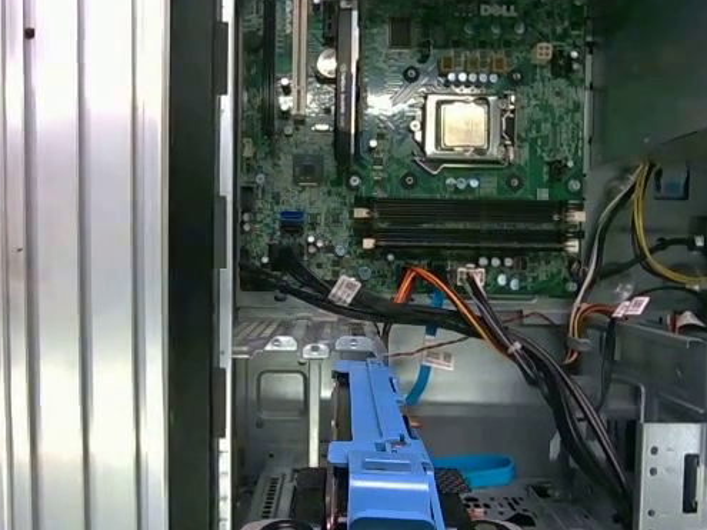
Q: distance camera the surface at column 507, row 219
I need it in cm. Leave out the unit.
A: 40.2
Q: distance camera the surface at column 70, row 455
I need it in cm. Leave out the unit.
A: 41.8
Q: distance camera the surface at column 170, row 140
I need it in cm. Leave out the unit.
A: 24.2
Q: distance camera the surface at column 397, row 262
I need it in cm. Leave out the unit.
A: 40.0
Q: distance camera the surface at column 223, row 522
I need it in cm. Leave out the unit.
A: 25.2
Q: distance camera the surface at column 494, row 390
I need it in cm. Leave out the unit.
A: 42.8
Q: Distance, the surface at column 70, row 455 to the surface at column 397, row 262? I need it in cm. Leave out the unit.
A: 28.6
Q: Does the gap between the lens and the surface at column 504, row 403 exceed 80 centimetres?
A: no
